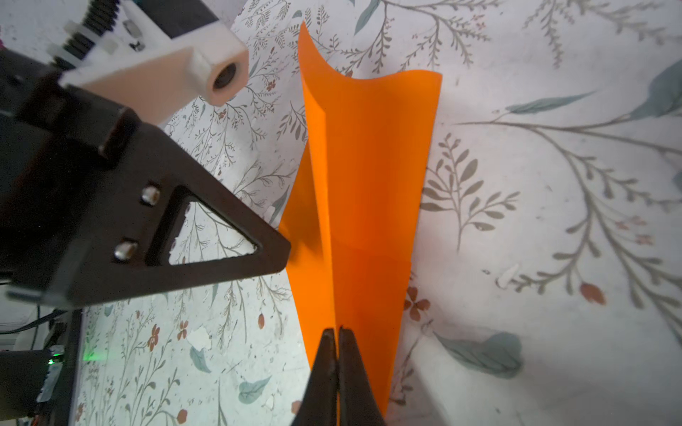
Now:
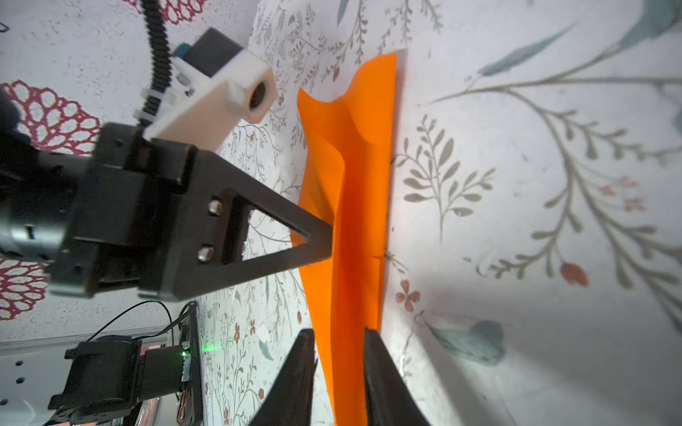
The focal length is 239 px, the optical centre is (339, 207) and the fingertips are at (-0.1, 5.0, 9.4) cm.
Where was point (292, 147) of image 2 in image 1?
[279, 135]
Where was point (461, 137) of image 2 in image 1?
[486, 159]
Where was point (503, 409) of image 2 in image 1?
[518, 423]
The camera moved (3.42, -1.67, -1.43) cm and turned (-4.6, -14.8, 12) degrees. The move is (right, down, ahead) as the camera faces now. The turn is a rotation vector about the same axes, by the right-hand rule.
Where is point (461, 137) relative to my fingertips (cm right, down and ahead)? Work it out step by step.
In image 1: (486, 159)
Lens distortion: small
Corrected for the turn = (486, 159) rotated by (4.6, 14.8, -12) degrees = (575, 80)
Shift in x = 575 − 461 = 114 px
Pixels from centre = 575 − 339 = 236 px
Depth = (focal length × move right − pixels from centre × move ahead) ÷ shift = (239 × 3.42 − 236 × (-1.43)) ÷ 114 = (817.38 − (-337.48)) ÷ 114 = 1154.86 ÷ 114 = 10.1 cm
Right of the camera ≈ 5.2 cm
Down from the camera ≈ -2.8 cm
From the fingertips = (right, down, depth) − fingertips = (5.2, -2.8, 10.1) − (-0.1, 5.0, 9.4) = (5.3, -7.8, 0.7) cm
Between the fingers? no
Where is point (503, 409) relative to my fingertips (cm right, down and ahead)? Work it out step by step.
In image 1: (518, 423)
Lens distortion: small
Corrected for the turn = (518, 423) rotated by (4.6, 14.8, -12) degrees = (676, 392)
Shift in x = 676 − 503 = 173 px
Pixels from centre = 676 − 339 = 337 px
Depth = (focal length × move right − pixels from centre × move ahead) ÷ shift = (239 × 3.42 − 337 × (-1.43)) ÷ 173 = (817.38 − (-481.91)) ÷ 173 = 1299.29 ÷ 173 = 7.5 cm
Right of the camera ≈ 5.2 cm
Down from the camera ≈ 6.0 cm
From the fingertips = (right, down, depth) − fingertips = (5.2, 6.0, 7.5) − (-0.1, 5.0, 9.4) = (5.3, 1.0, -1.9) cm
Between the fingers? no
